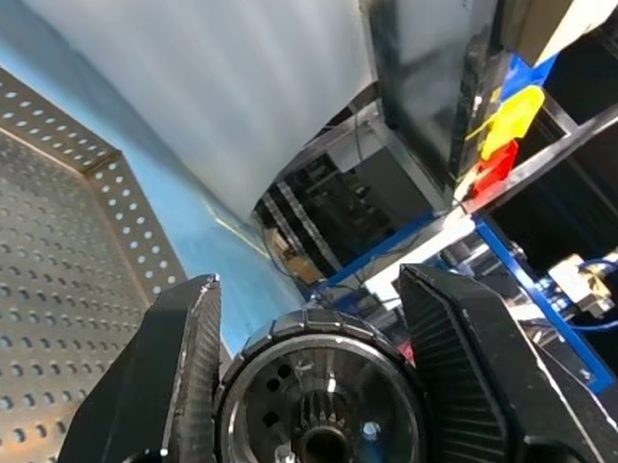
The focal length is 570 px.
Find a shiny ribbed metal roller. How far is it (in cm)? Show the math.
Position in the image: (323, 449)
Endpoints: (218, 435), (427, 426)
Size in the image = √((427 − 218)² + (435 − 426)²) = 209 px
True size ≈ 3.1 cm
Depth = focal length × true size / size in the image = 570 × 3.1 / 209 = 8.5 cm
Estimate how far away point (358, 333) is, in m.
0.087
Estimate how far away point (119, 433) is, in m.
0.062
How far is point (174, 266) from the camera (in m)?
0.437
